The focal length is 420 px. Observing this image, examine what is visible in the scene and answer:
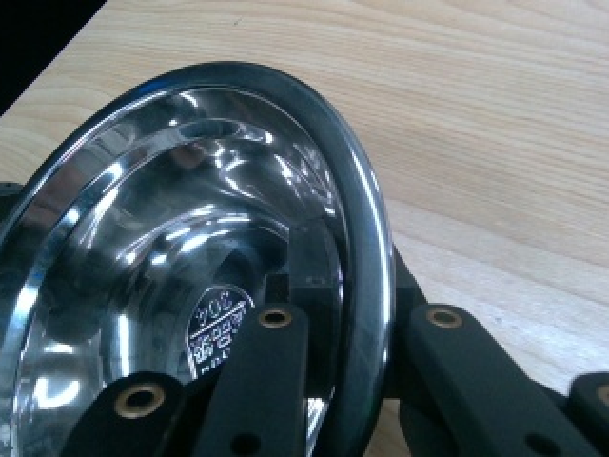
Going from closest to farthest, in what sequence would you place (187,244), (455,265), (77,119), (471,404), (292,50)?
(471,404)
(455,265)
(187,244)
(292,50)
(77,119)

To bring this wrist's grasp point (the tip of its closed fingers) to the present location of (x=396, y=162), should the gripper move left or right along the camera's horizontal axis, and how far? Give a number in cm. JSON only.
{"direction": "right", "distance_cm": 2.7}

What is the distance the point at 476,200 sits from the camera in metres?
0.135

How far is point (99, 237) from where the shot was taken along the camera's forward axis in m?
0.160

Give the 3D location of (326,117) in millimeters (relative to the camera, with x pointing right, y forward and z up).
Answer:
(5, 92, 25)

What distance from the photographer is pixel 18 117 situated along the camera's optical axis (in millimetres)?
313

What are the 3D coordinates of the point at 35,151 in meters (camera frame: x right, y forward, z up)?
(-0.181, 0.274, 0.052)

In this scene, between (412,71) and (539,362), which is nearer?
(539,362)

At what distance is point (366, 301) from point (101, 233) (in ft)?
0.414

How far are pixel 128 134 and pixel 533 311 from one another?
143 millimetres

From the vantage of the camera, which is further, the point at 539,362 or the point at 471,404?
the point at 539,362

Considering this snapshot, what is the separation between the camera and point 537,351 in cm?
10.8

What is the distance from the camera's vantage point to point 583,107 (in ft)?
0.446

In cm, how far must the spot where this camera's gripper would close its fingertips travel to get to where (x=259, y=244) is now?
3.9

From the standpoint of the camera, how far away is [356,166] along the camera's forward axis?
8.4cm

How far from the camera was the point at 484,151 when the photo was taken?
142 millimetres

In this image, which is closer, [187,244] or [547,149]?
[547,149]

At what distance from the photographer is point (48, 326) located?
0.148 m

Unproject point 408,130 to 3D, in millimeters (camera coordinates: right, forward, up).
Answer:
(40, 159, 38)

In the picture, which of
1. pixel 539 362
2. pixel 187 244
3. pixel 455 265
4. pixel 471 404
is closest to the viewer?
pixel 471 404

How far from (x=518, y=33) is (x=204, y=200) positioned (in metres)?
0.138

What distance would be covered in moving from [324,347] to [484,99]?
12.1 cm

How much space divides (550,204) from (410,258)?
0.044m

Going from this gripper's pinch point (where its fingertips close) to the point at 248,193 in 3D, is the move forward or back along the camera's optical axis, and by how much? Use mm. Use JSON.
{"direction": "forward", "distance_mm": 33}

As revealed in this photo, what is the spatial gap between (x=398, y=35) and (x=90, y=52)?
0.252 m

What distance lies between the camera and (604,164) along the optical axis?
125mm

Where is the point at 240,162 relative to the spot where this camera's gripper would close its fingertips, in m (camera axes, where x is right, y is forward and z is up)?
(-0.029, 0.028, 0.029)
